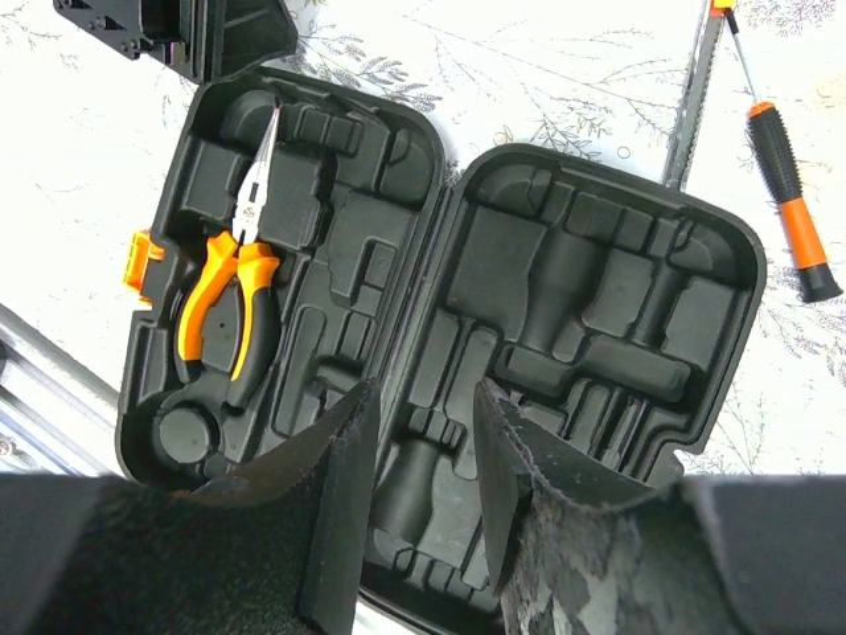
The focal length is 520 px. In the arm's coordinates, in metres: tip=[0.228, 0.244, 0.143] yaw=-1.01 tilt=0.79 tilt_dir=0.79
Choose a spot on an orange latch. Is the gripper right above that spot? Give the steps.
Orange latch: at (142, 252)
Where the gripper would land: (479, 337)
Gap right in the image ≈ -0.209 m
Gap up in the image ≈ 0.046 m
Image right, in the arm's axes = (cos(yaw), sin(yaw)) = (cos(-1.01), sin(-1.01)) = (0.532, -0.847)
Image up, in the arm's axes = (-sin(yaw), cos(yaw)) = (0.847, 0.532)
Move = gap right * image right + gap up * image up = -0.209 * (0.532, -0.847) + 0.046 * (0.847, 0.532) = (-0.072, 0.201) m
Target = tip + move = (0.228, 0.244) + (-0.072, 0.201) = (0.156, 0.445) m
Length of the move = sqrt((-0.072)^2 + 0.201^2) = 0.214 m
Lined up (within 0.02 m)? 0.214 >= 0.02, so no
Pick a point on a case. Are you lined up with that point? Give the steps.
Case: at (557, 277)
Where the gripper would land: (479, 337)
Gap right in the image ≈ 0.037 m
Gap up in the image ≈ 0.030 m
Image right, in the arm's axes = (cos(yaw), sin(yaw)) = (cos(-1.01), sin(-1.01)) = (0.532, -0.847)
Image up, in the arm's axes = (-sin(yaw), cos(yaw)) = (0.847, 0.532)
Move = gap right * image right + gap up * image up = 0.037 * (0.532, -0.847) + 0.030 * (0.847, 0.532) = (0.045, -0.015) m
Target = tip + move = (0.228, 0.244) + (0.045, -0.015) = (0.273, 0.229) m
Length of the move = sqrt(0.045^2 + (-0.015)^2) = 0.047 m
Lined up (within 0.02 m)? 0.047 >= 0.02, so no
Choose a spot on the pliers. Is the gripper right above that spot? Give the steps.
Pliers: at (235, 254)
Where the gripper would land: (479, 337)
Gap right in the image ≈ -0.137 m
Gap up in the image ≈ 0.043 m
Image right, in the arm's axes = (cos(yaw), sin(yaw)) = (cos(-1.01), sin(-1.01)) = (0.532, -0.847)
Image up, in the arm's axes = (-sin(yaw), cos(yaw)) = (0.847, 0.532)
Move = gap right * image right + gap up * image up = -0.137 * (0.532, -0.847) + 0.043 * (0.847, 0.532) = (-0.036, 0.139) m
Target = tip + move = (0.228, 0.244) + (-0.036, 0.139) = (0.192, 0.383) m
Length of the move = sqrt((-0.036)^2 + 0.139^2) = 0.144 m
Lined up (within 0.02 m)? 0.144 >= 0.02, so no
